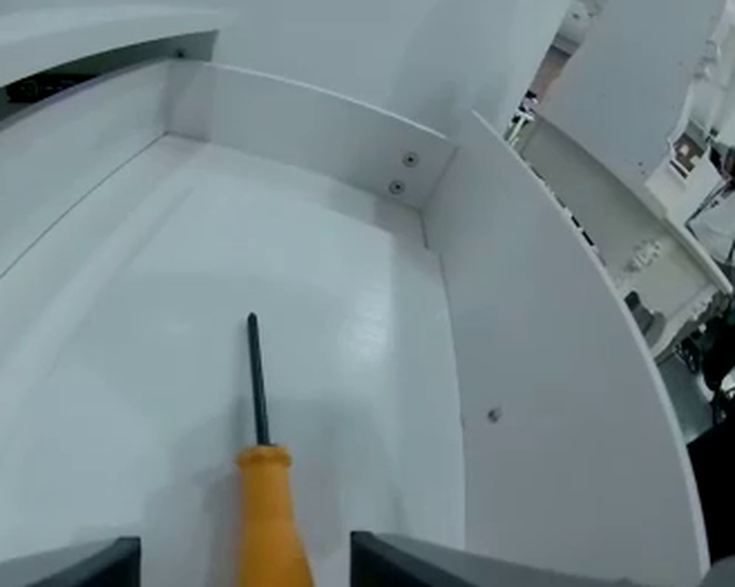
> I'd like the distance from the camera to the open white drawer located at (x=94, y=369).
107 millimeters
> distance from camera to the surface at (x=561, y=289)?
149 millimeters
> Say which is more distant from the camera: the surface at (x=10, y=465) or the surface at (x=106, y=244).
the surface at (x=106, y=244)
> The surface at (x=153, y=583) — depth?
64 millimeters
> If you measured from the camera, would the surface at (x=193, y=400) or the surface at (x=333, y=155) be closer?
the surface at (x=193, y=400)
